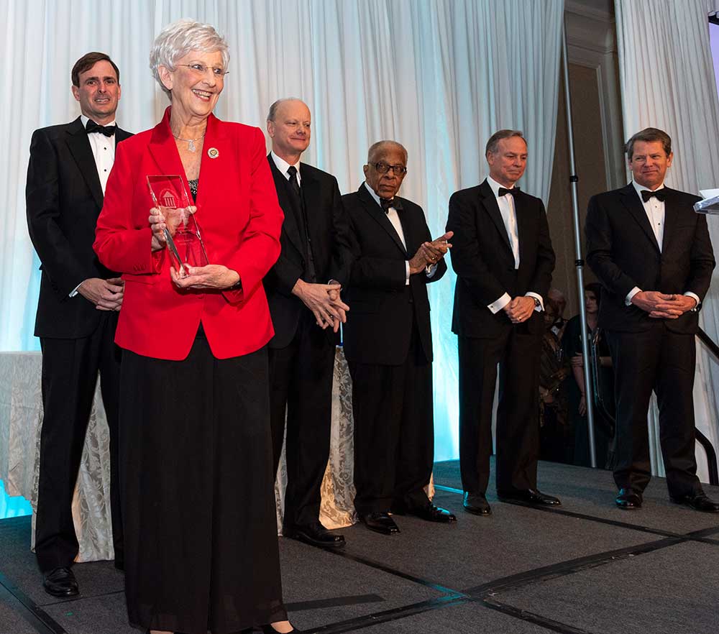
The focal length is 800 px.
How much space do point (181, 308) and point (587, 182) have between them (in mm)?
5586

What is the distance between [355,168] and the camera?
5.25 metres

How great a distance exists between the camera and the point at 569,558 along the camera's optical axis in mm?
2959

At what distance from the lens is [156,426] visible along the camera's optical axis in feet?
6.64

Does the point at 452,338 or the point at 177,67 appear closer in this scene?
the point at 177,67

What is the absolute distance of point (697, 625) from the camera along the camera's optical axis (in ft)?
7.38

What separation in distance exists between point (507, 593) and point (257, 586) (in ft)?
3.01

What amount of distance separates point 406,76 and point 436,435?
8.23 ft

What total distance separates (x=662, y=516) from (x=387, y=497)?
127cm

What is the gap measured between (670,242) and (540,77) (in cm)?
270

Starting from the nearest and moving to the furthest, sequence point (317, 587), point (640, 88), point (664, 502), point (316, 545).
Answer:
point (317, 587), point (316, 545), point (664, 502), point (640, 88)

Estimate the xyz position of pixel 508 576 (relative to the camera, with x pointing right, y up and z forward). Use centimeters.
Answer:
(51, -89, 275)

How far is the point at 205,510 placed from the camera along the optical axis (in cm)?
201

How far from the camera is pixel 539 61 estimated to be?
6.18m

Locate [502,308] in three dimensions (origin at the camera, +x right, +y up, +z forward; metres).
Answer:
(0.68, 0.04, 3.80)

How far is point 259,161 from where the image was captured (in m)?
2.19

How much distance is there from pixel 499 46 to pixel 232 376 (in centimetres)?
473

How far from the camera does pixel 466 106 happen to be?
19.3 feet

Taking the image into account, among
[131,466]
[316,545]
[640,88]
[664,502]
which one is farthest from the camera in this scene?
[640,88]

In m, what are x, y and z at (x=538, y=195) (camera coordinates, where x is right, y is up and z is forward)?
(1.36, 0.92, 6.11)

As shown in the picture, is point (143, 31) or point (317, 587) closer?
point (317, 587)

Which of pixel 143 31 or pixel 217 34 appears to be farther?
pixel 143 31

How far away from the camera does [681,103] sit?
562cm
